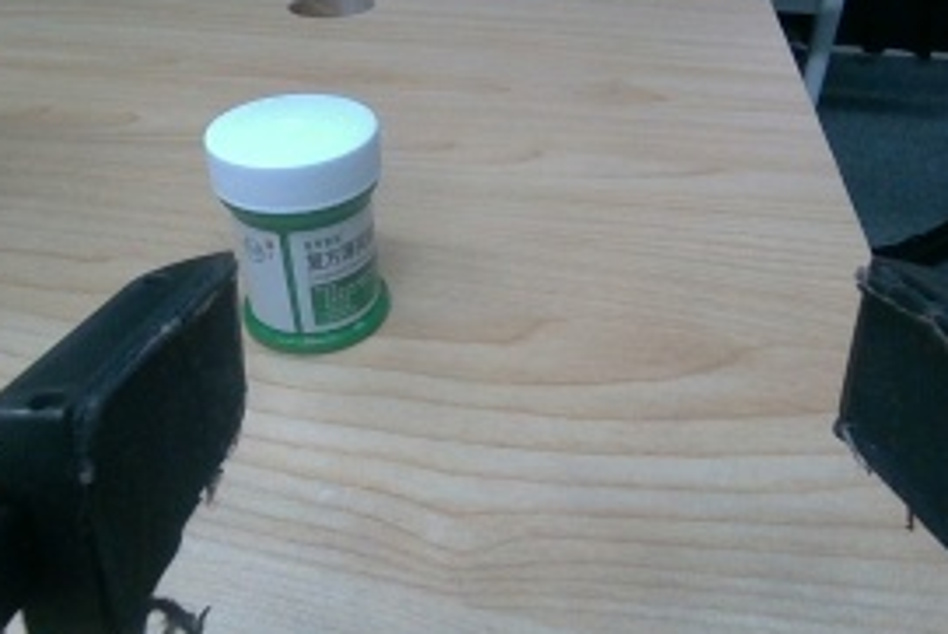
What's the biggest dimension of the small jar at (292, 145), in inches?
about 2.5 in

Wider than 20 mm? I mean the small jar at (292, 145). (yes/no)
yes

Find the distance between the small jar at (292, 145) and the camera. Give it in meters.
about 0.172 m

